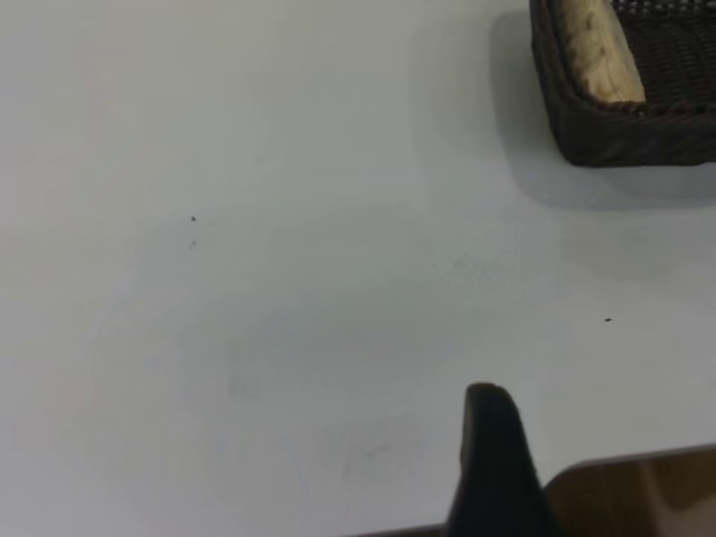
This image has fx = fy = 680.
What's the depth to the point at (x=186, y=326)? Use a full sentence.
Along the camera's viewing axis, the point at (x=186, y=326) is 46.3 centimetres out.
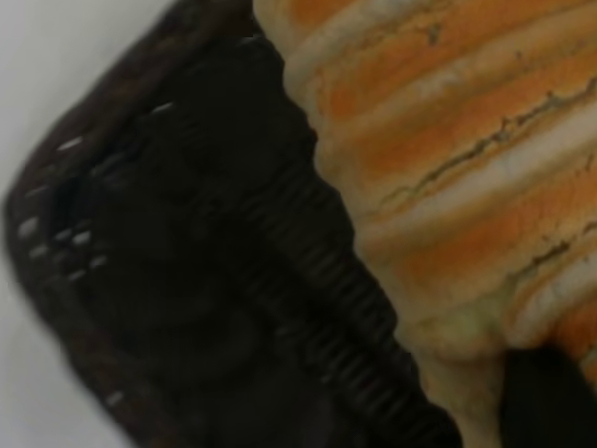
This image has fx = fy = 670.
What's the depth to the point at (x=218, y=348)? Use a full sentence.
Along the camera's viewing axis, the point at (x=218, y=348) is 29.4 centimetres out.
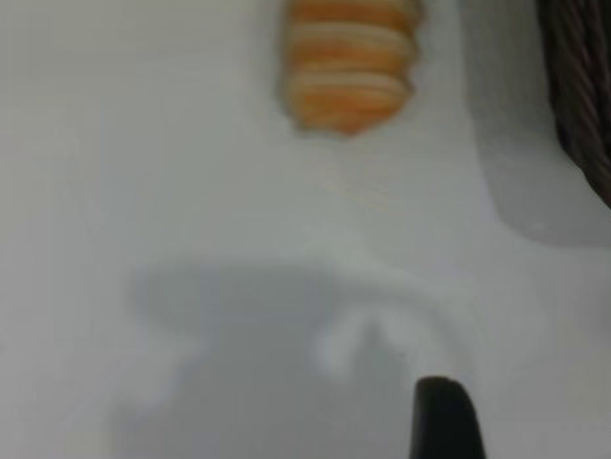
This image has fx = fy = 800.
What's the depth to the point at (x=564, y=92)? Use a full sentence.
Along the camera's viewing axis, the point at (x=564, y=92) is 32.4 centimetres out.
